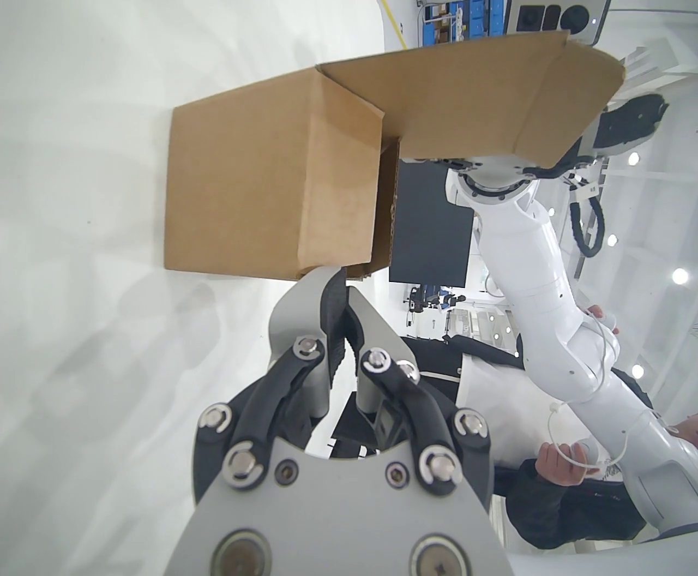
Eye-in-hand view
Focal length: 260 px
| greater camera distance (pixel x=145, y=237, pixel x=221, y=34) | Pixel x=221, y=34 |
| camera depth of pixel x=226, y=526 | 4.9 cm |
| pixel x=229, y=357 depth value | 17.2 cm |
